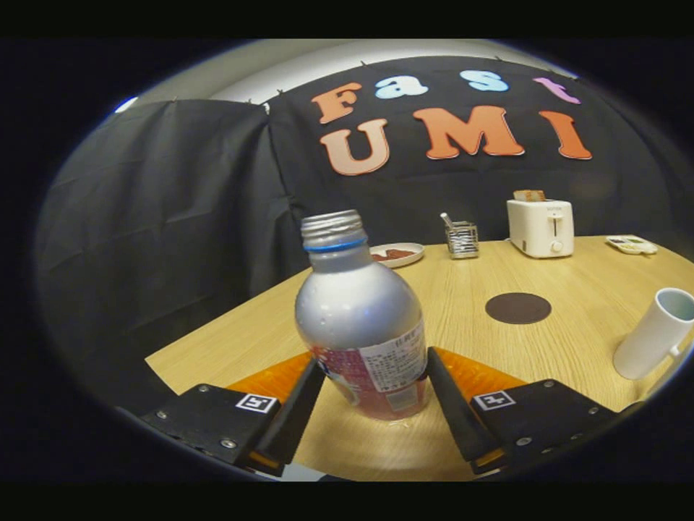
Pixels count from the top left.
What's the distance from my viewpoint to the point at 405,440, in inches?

4.7

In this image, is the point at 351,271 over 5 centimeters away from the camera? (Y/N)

Y

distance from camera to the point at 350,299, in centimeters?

9.7

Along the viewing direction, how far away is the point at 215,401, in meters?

0.066

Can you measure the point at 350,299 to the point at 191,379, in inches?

13.1

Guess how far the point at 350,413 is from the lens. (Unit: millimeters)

163

